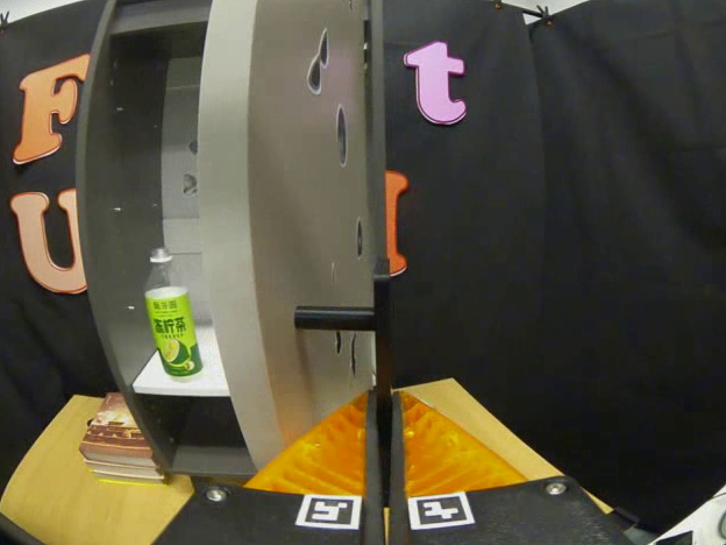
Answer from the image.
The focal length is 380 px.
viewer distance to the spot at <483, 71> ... 33.0 cm
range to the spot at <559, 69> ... 31.8 cm
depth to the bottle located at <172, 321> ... 15.8 cm
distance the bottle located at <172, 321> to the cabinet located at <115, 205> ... 7.5 cm
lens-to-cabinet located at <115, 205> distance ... 15.9 cm
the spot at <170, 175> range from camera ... 23.3 cm
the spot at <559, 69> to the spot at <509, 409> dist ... 47.3 cm
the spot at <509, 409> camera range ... 42.5 cm
